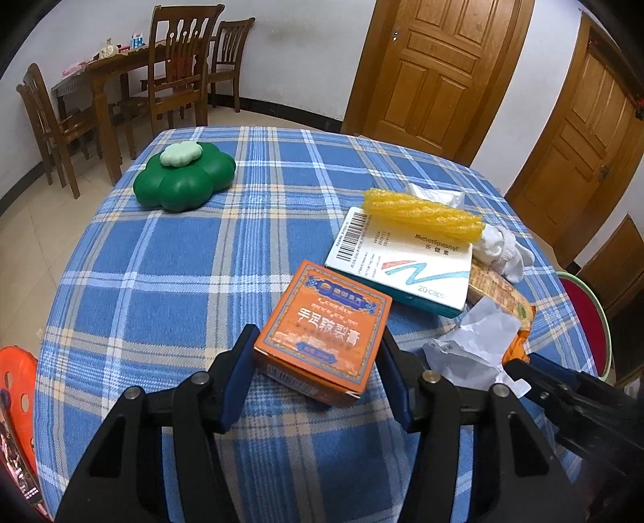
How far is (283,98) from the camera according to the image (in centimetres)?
166.4

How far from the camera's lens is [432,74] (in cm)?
123.7

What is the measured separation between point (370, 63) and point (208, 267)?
5.916 ft

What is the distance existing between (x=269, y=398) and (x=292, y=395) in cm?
1.2

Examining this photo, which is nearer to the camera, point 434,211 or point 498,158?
point 434,211

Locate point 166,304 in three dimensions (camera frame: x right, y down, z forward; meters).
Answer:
(-0.092, 0.023, 0.127)

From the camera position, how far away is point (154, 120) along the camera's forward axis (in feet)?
2.819

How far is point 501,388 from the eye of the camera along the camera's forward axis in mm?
61

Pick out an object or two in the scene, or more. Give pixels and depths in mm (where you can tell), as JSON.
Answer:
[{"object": "orange stool", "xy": [16, 386]}, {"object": "white cloth", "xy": [503, 249], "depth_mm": 169}, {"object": "orange box", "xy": [326, 330], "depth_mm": 91}, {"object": "yellow foam net", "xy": [423, 215]}, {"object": "white medicine box", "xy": [403, 261], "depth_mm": 141}, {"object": "blue plaid table", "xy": [161, 281], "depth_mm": 135}]

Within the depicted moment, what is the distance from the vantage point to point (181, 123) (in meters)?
1.549

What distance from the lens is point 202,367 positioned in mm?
112

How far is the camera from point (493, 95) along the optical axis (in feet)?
3.257

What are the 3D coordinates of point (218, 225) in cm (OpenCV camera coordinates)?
(-7.6, -3.1, 17.4)

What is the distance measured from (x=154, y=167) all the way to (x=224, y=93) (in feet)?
7.618

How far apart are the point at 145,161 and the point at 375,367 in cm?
30.6

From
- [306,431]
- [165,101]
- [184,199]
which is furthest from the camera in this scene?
[165,101]

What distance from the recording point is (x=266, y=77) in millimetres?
1557

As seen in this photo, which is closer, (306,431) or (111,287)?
(306,431)
